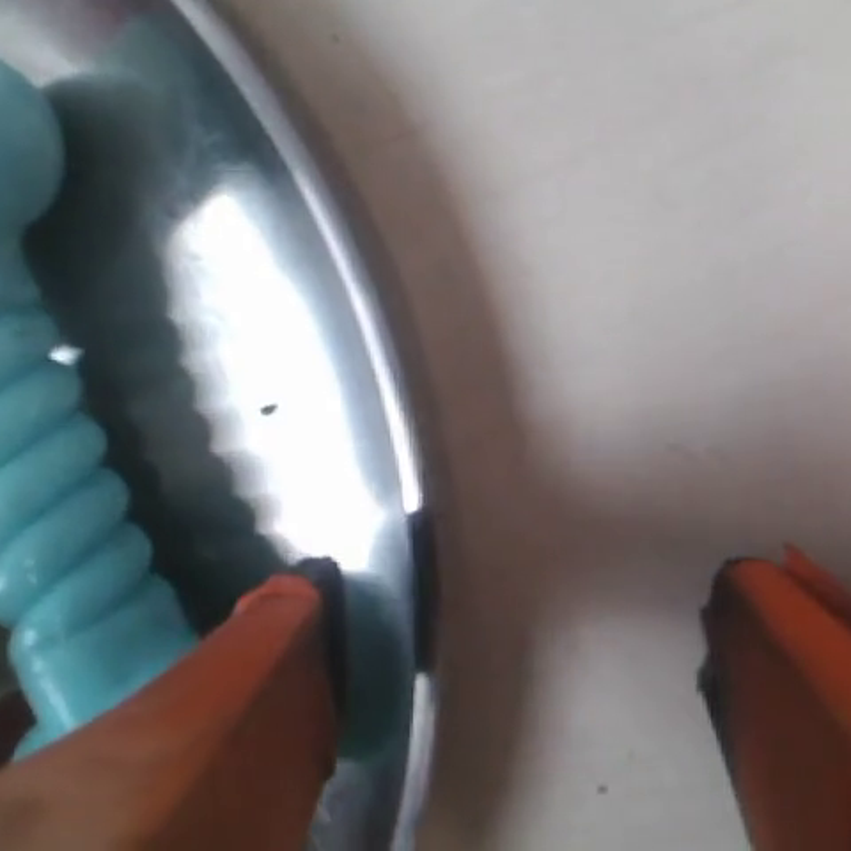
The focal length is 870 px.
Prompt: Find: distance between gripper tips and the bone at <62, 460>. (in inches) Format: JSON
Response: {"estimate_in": 3.2}

